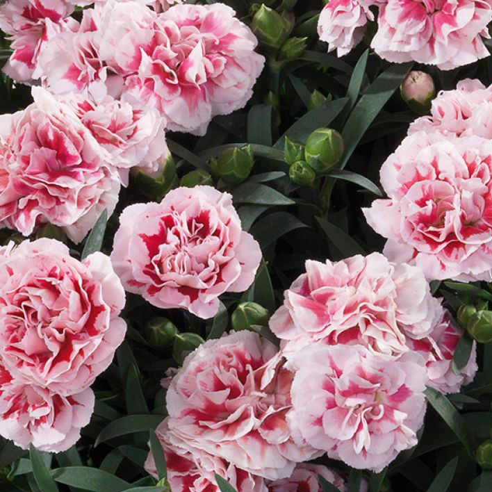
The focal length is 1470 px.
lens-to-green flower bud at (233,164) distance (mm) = 516
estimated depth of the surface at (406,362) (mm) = 461
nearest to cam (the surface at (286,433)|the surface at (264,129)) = surface at (286,433)
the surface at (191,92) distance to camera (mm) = 520
